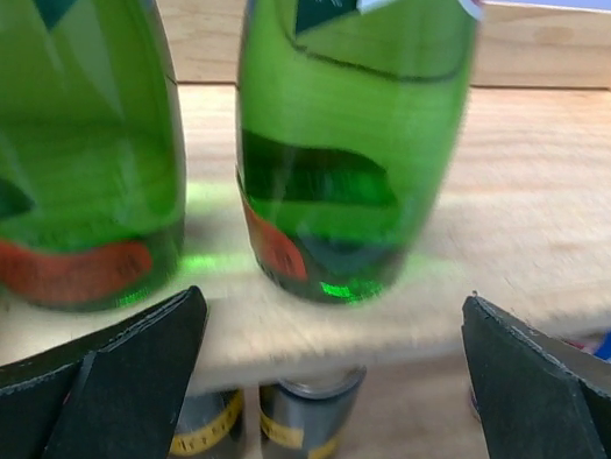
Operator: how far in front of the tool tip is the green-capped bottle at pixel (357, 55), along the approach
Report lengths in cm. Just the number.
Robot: 2
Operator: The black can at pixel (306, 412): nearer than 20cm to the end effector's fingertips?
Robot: yes
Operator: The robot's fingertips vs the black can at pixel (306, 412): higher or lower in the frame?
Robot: higher
